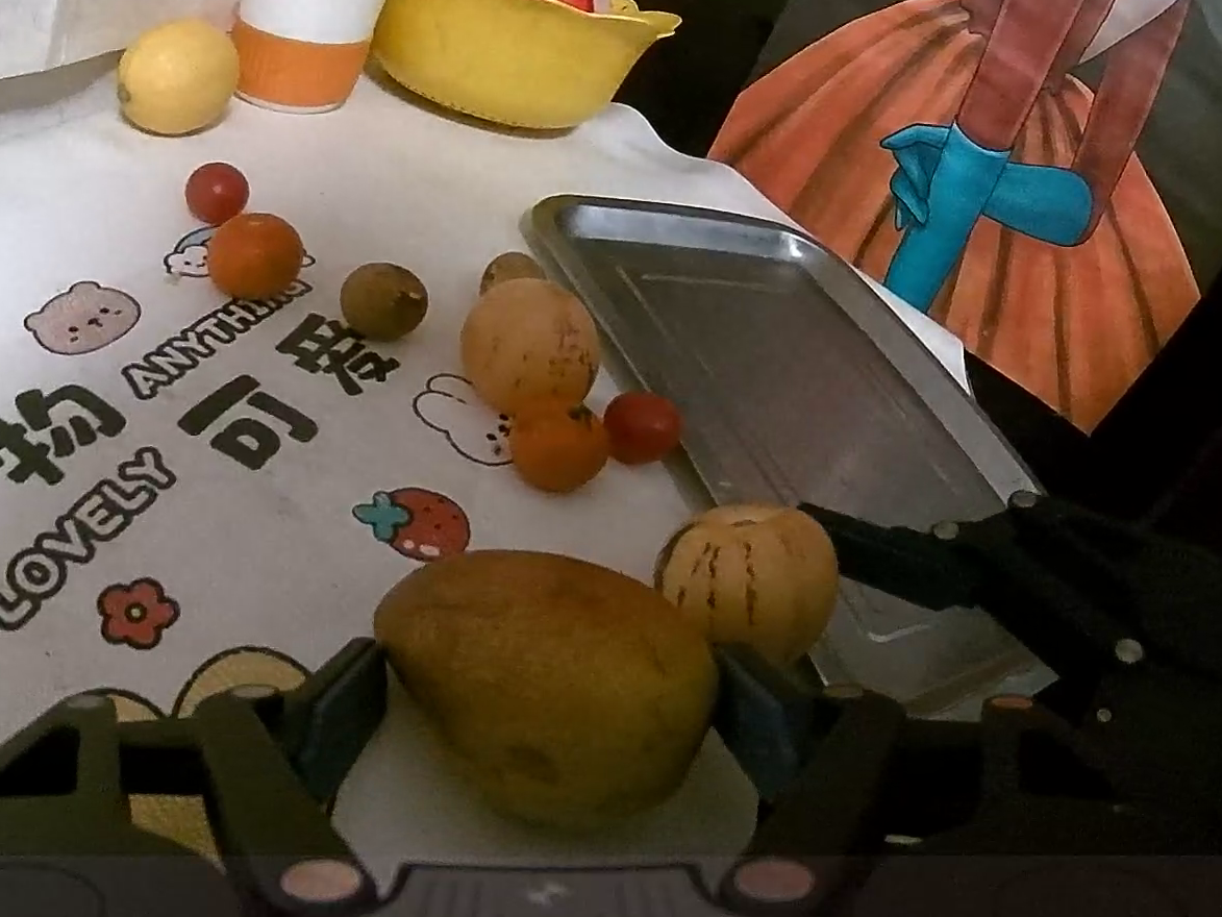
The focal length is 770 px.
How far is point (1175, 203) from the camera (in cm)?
60.9
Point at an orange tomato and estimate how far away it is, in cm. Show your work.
Position in the image: (560, 449)
Edges: (511, 452), (609, 446)
Size in the image = √((609 - 511)² + (452 - 446)²) = 98 px
Real size ≈ 2.8 cm
Distance from the camera = focal length · real size / size in the image = 770 · 2.8 / 98 = 22.0 cm
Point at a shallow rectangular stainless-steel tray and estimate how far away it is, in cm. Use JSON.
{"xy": [798, 383], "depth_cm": 34.0}
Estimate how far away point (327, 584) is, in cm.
17.7
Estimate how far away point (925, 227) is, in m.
0.740
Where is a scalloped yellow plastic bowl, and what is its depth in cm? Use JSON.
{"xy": [491, 54], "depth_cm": 39.1}
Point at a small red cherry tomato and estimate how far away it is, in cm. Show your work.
Position in the image: (642, 421)
Edges: (635, 391), (652, 461)
Size in the image = √((652 - 635)² + (461 - 391)²) = 72 px
Real size ≈ 2.3 cm
Distance from the camera = focal length · real size / size in the image = 770 · 2.3 / 72 = 24.6 cm
